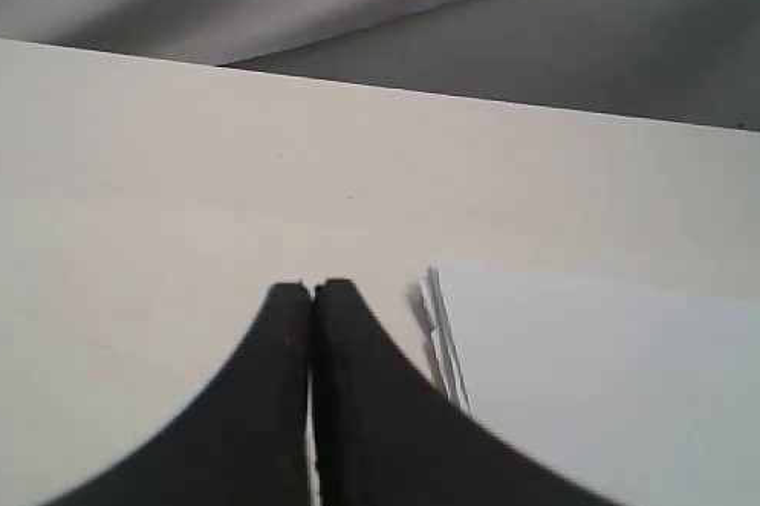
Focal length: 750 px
<question>If I want the fingers aimed exactly at the paper at x=652, y=396, how do I shift them without going forward? No need to be exact.</question>
<answer>Right 182 millimetres and down 185 millimetres.</answer>
<question>Along the approach vector, what's the offset from the TCP to the paper at x=652, y=396? No need to be exact.</question>
<answer>234 millimetres.</answer>
